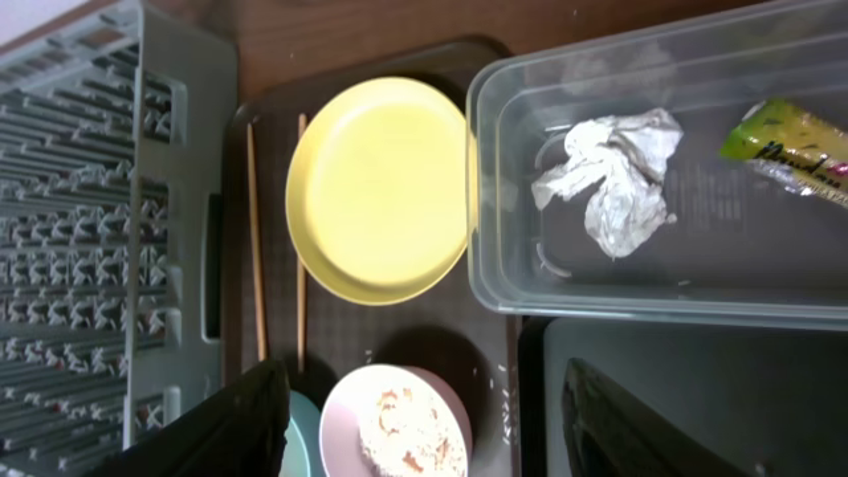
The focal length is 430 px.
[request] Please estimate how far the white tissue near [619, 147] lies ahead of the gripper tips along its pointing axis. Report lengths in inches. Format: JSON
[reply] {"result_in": 7.7}
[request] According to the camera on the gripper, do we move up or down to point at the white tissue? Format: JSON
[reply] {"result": "up"}
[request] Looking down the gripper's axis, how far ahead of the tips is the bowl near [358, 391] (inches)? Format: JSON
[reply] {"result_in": 7.3}
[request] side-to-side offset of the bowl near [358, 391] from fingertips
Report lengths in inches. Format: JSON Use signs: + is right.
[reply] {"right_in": -2.0}
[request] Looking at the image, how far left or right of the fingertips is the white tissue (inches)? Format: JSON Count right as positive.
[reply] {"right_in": 4.8}
